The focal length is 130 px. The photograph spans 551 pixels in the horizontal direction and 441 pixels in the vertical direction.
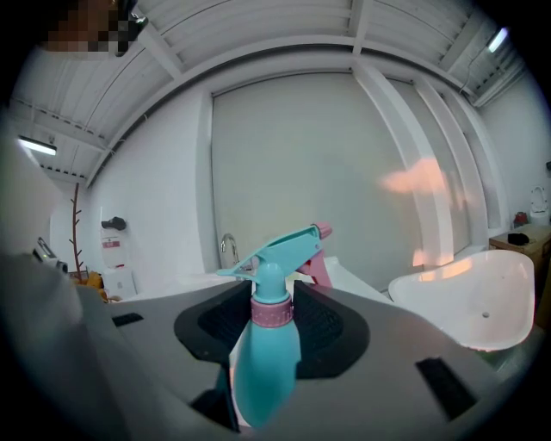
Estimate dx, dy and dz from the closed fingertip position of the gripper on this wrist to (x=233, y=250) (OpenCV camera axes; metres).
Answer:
(-0.211, 0.109, 0.536)

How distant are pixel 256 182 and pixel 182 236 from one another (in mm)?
645

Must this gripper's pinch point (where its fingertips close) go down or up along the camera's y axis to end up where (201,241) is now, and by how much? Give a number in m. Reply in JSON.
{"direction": "down", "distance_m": 0.096}

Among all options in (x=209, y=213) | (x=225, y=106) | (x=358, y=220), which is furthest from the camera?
(x=225, y=106)

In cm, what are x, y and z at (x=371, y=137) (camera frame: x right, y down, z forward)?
(76.3, -65.2, 80.1)

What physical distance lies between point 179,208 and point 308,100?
1394 mm

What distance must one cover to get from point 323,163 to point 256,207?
0.561 m

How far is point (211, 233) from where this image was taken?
34.46 inches

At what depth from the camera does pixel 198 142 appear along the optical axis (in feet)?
2.809

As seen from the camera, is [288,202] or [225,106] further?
[225,106]

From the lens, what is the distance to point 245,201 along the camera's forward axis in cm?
89.5

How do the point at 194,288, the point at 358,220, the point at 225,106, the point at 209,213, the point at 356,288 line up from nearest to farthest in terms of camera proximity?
the point at 356,288, the point at 194,288, the point at 358,220, the point at 209,213, the point at 225,106

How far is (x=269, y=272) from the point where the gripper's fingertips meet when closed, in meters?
0.019

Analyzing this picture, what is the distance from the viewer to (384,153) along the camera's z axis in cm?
77.7

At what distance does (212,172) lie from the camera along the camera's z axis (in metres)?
0.966

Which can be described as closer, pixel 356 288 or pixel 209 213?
pixel 356 288

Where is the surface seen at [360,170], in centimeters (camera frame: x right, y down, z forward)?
(59.6, -33.9, 79.8)

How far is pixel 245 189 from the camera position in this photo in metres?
0.904

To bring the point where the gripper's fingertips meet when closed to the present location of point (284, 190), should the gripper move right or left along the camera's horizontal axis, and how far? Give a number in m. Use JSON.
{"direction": "right", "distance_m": 0.063}

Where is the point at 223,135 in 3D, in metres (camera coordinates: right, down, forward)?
(-0.465, -0.734, 0.988)

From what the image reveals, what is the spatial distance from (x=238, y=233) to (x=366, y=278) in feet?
3.046

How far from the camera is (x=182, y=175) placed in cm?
82.3

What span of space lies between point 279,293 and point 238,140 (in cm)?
115.8

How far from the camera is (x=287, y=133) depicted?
2.948ft

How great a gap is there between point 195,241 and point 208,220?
0.609 ft

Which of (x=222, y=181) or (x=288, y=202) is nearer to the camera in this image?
(x=288, y=202)

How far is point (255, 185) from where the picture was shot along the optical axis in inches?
35.27
